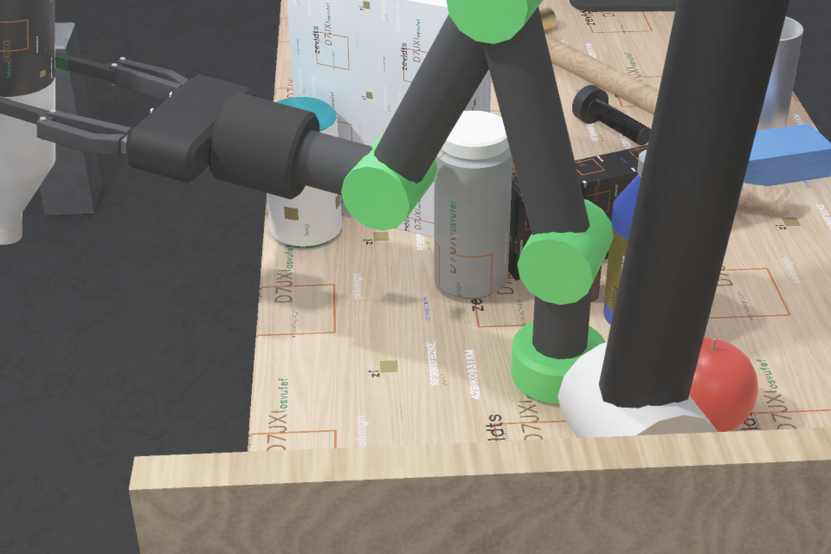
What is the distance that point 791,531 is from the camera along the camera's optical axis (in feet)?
1.879

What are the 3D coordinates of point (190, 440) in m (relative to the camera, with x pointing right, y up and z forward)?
(-0.340, -0.246, 1.973)

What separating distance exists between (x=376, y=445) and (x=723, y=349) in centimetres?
26.1

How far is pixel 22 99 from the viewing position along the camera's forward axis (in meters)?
1.040

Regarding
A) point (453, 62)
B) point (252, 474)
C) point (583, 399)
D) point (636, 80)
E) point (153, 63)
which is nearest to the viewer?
point (252, 474)

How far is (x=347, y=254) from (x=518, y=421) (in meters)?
0.265

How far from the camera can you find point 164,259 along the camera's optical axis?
2.373m

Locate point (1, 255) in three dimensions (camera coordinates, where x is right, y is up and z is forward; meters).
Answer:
(-0.755, 0.039, 2.386)

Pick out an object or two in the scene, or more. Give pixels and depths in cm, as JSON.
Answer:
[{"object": "bolt", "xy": [600, 110], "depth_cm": 134.0}]

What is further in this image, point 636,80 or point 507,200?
point 636,80

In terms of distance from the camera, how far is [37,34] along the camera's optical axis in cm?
102.2

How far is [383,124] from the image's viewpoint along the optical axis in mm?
1147

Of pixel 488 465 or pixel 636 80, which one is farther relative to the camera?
pixel 636 80

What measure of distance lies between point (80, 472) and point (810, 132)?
3.818ft

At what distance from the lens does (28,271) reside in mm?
2345

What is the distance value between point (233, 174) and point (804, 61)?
2.308 meters

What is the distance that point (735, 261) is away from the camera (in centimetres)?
115.6

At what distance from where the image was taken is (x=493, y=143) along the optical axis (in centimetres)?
102.8
